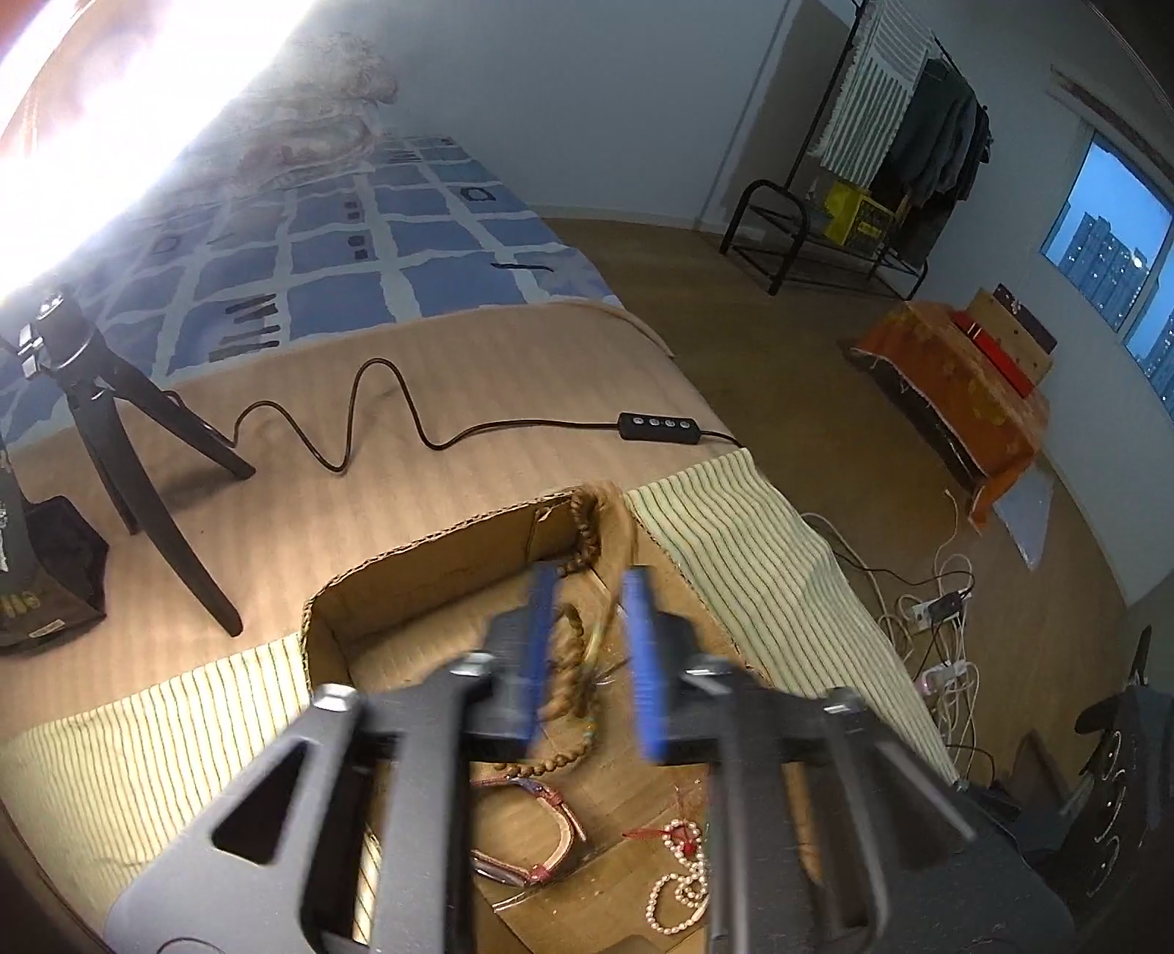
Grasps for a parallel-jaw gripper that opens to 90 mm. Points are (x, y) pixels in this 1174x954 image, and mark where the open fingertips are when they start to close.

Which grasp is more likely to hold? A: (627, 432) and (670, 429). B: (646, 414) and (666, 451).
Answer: B

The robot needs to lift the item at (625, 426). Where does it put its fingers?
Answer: [[652, 411], [663, 454]]

